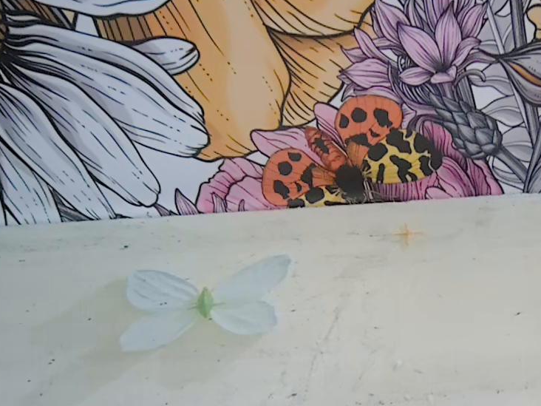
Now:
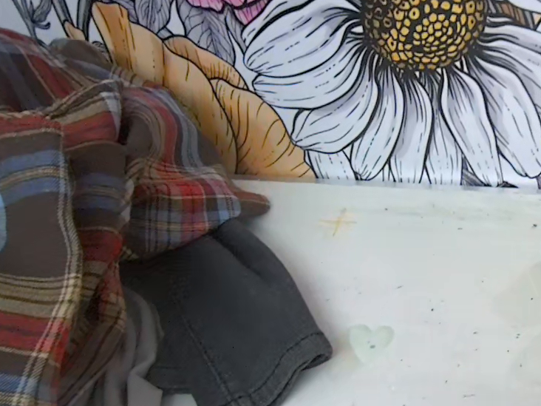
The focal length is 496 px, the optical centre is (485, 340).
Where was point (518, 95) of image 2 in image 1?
[87, 108]
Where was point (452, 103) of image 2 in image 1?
[7, 122]
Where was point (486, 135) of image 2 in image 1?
[69, 160]
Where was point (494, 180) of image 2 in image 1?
[103, 214]
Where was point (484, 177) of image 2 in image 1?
[89, 212]
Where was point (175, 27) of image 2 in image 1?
out of view
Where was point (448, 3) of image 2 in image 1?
out of view
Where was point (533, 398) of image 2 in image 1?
out of view
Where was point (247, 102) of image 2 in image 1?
out of view
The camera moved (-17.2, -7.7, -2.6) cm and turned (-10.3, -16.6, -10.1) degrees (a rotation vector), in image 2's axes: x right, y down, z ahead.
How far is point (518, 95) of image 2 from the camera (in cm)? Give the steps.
Match in image 1: (87, 108)
Lens distortion: small, but non-square pixels can throw off triangulation
Depth ≈ 41.7 cm
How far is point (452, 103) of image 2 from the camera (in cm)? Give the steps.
Match in image 1: (7, 122)
Lens distortion: small, but non-square pixels can throw off triangulation
Depth ≈ 43.2 cm
